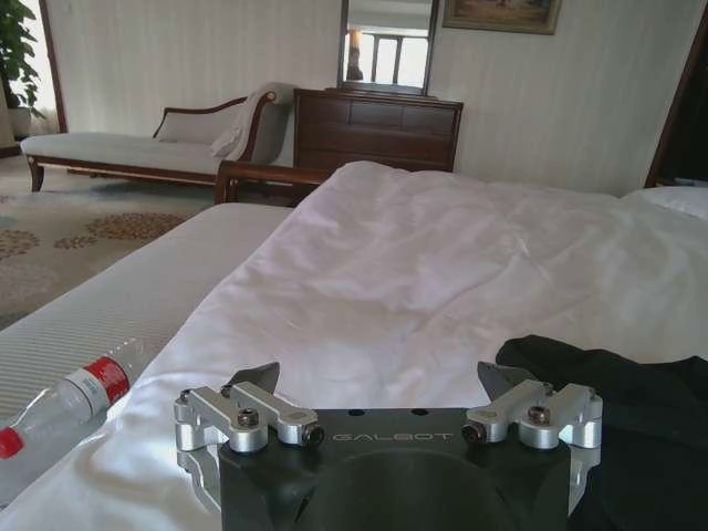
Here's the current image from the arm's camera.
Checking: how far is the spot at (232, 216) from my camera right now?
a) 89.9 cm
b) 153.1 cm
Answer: b
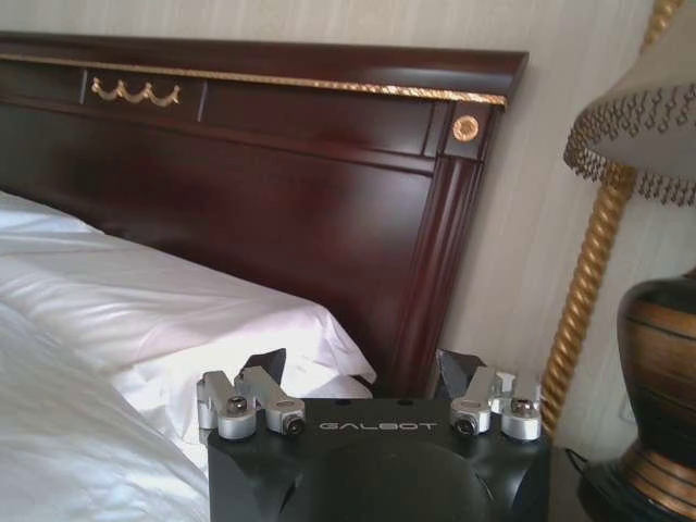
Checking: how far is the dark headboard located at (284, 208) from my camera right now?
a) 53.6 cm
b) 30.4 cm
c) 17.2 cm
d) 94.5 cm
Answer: d
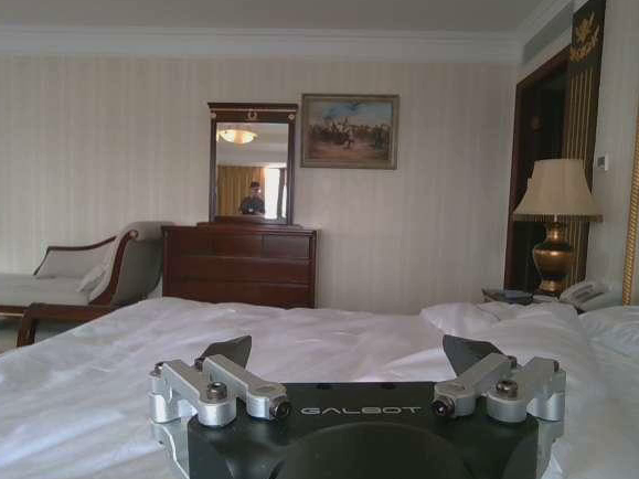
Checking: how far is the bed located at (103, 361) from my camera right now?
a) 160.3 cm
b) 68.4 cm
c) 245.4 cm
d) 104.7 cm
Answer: d
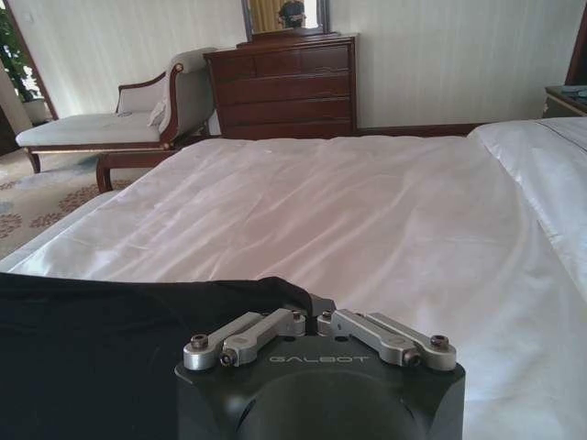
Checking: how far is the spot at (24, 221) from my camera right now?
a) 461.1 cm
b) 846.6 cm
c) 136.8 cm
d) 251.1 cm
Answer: d
